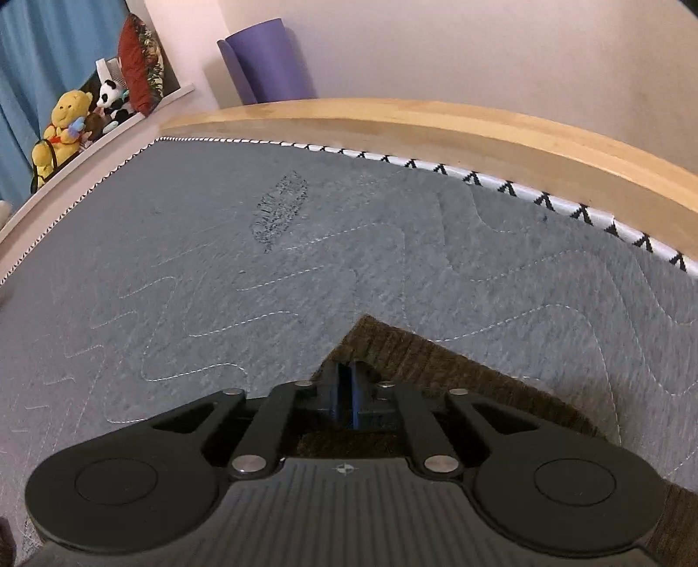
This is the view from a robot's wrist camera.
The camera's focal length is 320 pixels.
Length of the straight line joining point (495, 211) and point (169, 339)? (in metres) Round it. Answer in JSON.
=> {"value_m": 0.27}
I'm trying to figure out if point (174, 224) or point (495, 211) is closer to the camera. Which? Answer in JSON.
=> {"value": "point (495, 211)"}
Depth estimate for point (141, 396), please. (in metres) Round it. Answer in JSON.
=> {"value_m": 0.20}
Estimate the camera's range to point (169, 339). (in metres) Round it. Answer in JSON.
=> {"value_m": 0.23}
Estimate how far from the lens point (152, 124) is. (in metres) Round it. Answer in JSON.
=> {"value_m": 0.88}
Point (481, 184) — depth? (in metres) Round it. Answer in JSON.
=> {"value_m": 0.25}
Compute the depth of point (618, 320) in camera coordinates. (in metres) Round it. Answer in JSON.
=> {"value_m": 0.14}
